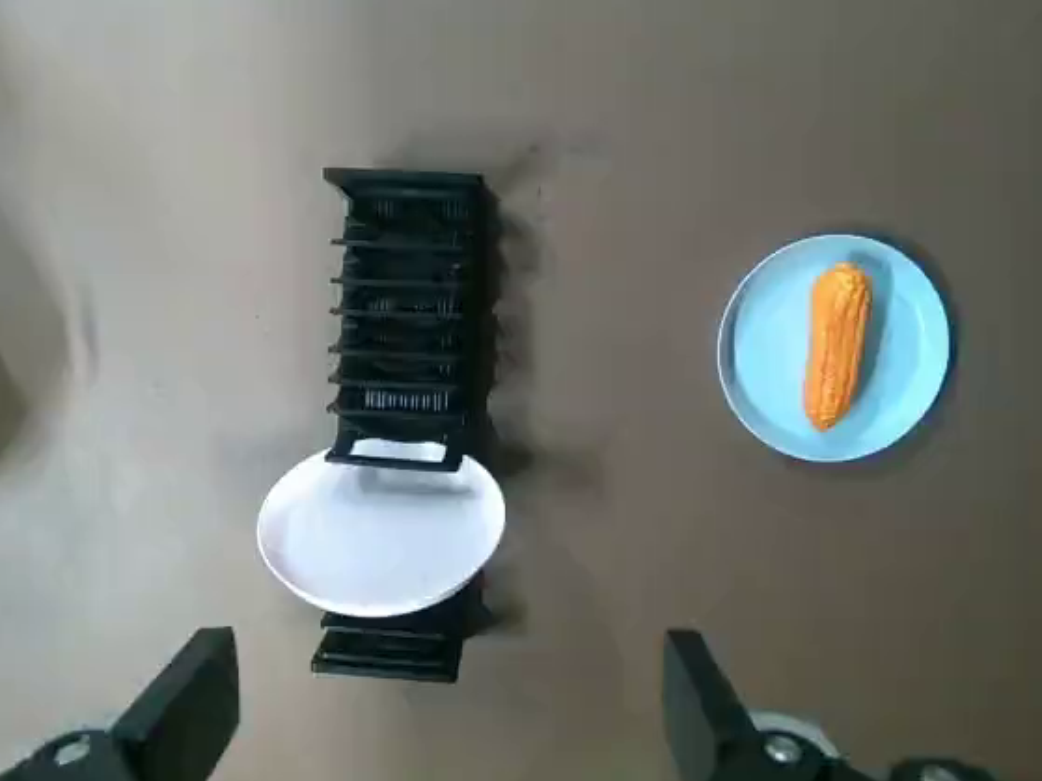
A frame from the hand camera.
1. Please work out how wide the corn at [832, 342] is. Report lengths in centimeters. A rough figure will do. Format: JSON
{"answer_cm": 4}
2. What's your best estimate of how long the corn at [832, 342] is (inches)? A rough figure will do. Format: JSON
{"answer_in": 5}
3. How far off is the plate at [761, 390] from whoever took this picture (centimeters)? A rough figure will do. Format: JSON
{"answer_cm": 61}
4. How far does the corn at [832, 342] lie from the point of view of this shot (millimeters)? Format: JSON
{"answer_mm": 560}
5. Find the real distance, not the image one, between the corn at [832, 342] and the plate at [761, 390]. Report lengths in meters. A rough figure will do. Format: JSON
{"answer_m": 0.07}
